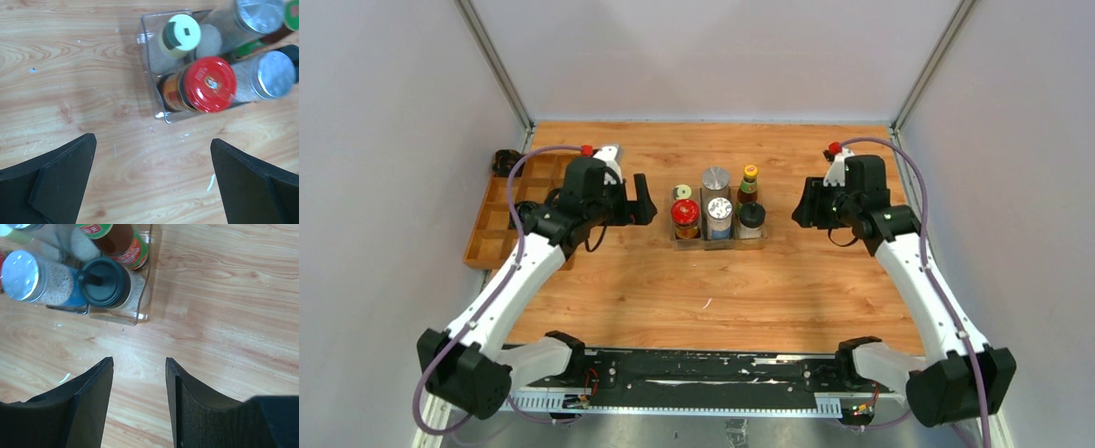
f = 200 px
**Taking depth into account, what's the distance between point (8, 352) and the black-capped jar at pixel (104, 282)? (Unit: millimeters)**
345 millimeters

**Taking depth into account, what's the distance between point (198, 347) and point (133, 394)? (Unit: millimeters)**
143 millimeters

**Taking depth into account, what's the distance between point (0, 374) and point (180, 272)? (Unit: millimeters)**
451 millimeters

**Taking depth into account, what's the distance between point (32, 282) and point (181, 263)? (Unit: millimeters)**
217 millimeters

